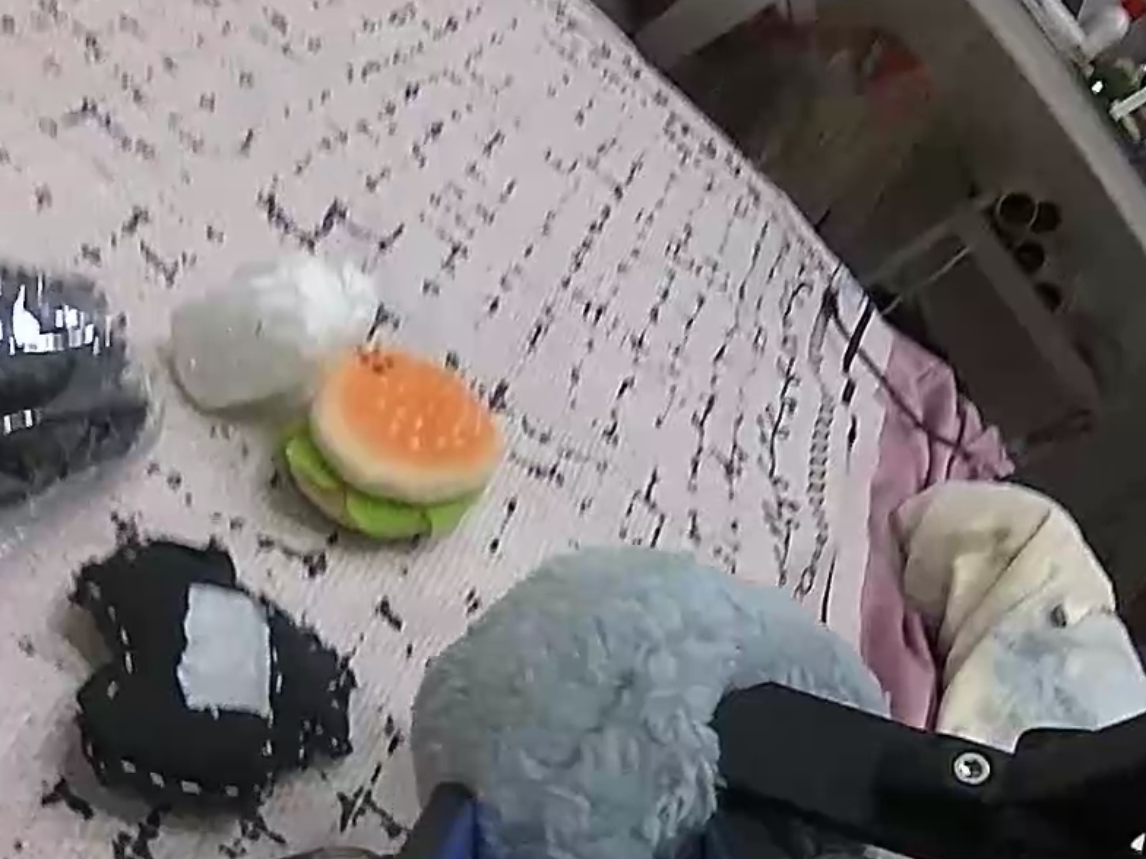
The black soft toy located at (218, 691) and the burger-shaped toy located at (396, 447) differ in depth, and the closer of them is the black soft toy.
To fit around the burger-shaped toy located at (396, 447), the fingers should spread 0.05 m.
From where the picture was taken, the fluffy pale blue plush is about 0.14 m away.
